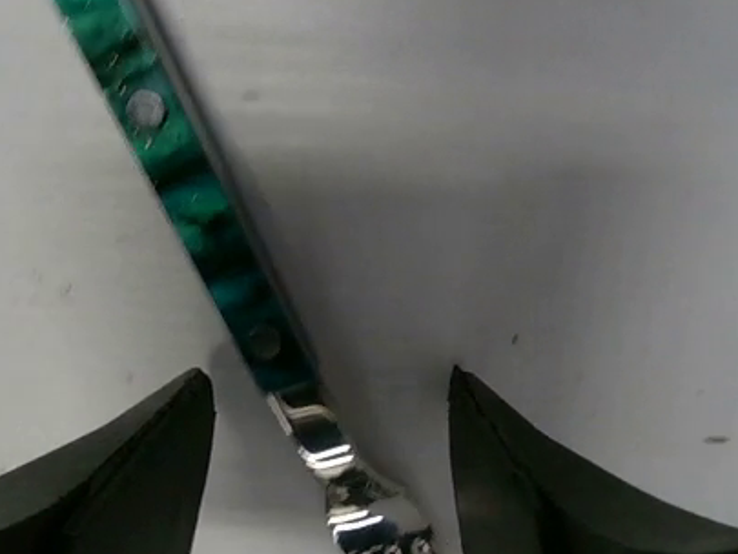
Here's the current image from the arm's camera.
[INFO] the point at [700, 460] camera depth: 16 centimeters
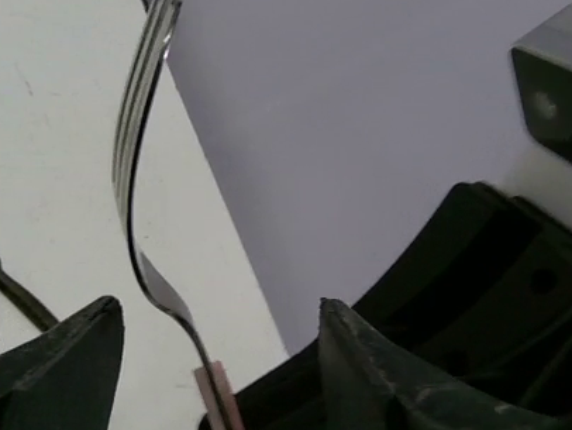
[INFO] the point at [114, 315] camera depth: 13 centimeters
